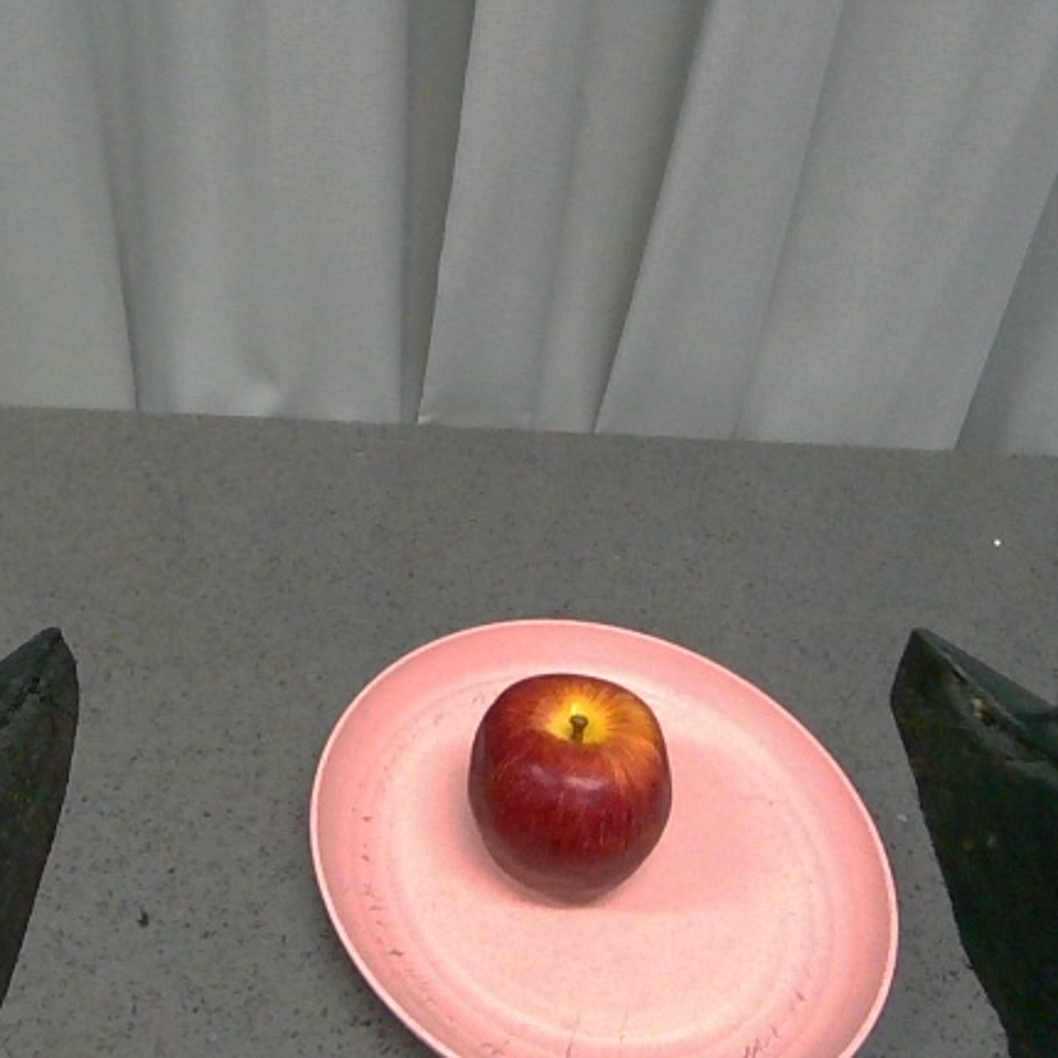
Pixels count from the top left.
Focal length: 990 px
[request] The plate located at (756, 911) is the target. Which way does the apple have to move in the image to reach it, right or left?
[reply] right
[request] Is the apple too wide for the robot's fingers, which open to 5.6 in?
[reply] no
